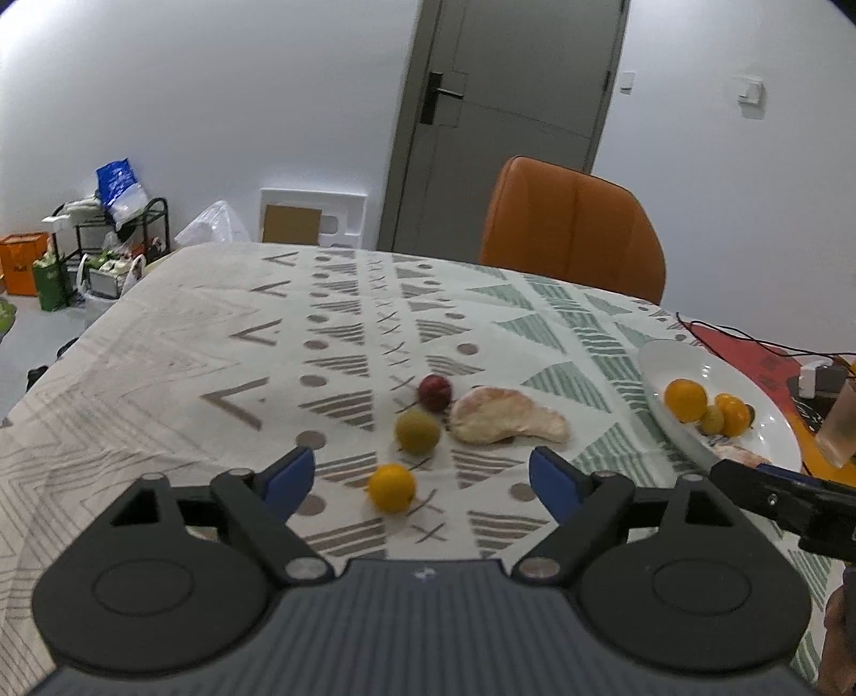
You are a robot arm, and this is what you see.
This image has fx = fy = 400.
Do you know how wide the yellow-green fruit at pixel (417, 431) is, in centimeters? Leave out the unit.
2.8

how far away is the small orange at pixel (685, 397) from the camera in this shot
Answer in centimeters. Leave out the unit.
28.9

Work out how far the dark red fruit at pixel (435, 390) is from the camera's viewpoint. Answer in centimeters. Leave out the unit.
26.3

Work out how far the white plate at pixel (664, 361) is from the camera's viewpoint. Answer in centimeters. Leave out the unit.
34.3

